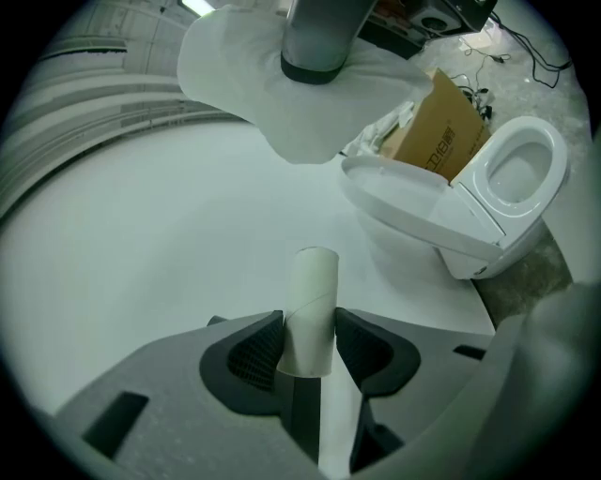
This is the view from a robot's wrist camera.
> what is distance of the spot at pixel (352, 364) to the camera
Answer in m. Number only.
0.080
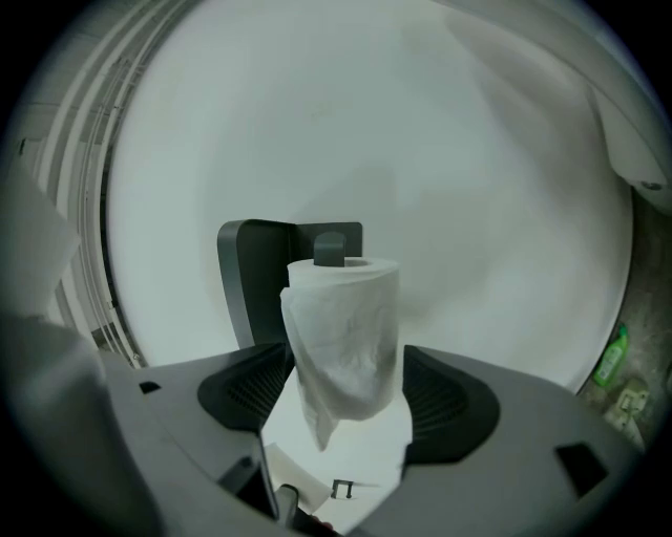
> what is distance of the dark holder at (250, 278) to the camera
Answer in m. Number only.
0.112
